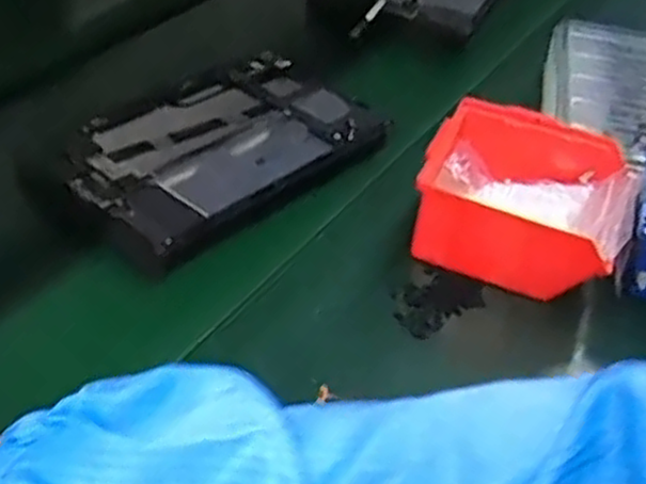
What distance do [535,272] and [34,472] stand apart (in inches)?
13.04

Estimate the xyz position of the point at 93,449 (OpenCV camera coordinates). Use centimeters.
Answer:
(-8.3, 7.5, 29.9)

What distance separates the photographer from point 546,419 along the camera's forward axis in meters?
0.295

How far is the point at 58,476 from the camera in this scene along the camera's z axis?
293 mm

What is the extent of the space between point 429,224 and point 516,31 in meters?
0.290

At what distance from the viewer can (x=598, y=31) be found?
703 millimetres

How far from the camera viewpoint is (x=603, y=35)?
69.8cm

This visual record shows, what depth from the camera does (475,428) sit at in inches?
11.80

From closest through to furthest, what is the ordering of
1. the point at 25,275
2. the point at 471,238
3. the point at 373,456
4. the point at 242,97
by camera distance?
the point at 373,456, the point at 471,238, the point at 242,97, the point at 25,275

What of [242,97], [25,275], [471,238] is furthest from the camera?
[25,275]

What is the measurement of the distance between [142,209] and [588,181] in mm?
311

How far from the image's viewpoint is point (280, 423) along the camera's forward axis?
30.8 cm

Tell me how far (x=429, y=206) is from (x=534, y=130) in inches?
4.72

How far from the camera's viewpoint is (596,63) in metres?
0.675

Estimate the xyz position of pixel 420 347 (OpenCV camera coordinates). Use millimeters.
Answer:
(60, 65, 502)

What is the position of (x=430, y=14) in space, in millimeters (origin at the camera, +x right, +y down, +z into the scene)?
(104, -219, 789)

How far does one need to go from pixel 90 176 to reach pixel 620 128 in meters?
0.387

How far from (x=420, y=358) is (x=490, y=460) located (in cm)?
20.5

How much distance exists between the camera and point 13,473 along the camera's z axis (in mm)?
298

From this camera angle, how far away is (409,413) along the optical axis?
30.8 centimetres

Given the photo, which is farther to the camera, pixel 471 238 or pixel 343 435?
pixel 471 238

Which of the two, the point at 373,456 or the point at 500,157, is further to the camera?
the point at 500,157

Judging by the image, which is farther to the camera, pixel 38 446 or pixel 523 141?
pixel 523 141
